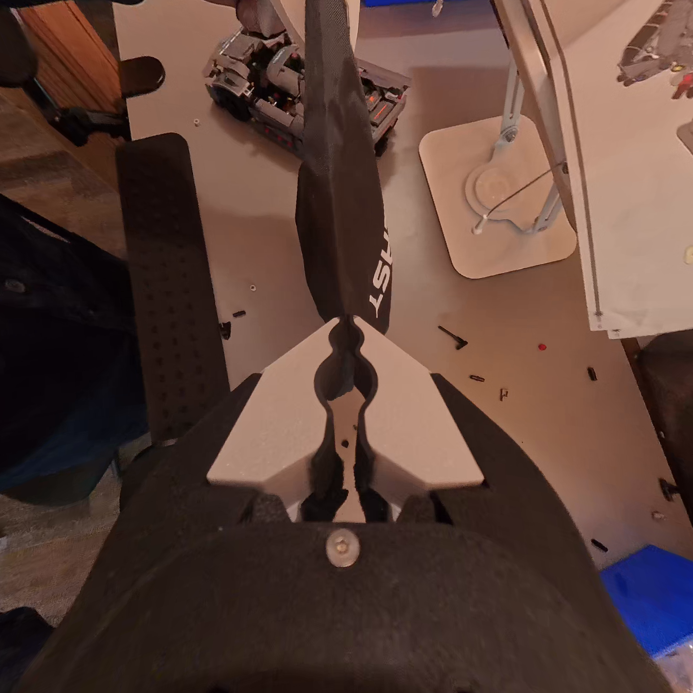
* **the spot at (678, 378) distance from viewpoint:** 31.9cm
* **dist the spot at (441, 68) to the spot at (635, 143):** 39.9cm
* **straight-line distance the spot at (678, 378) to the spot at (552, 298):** 15.0cm
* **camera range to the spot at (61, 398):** 35.3cm
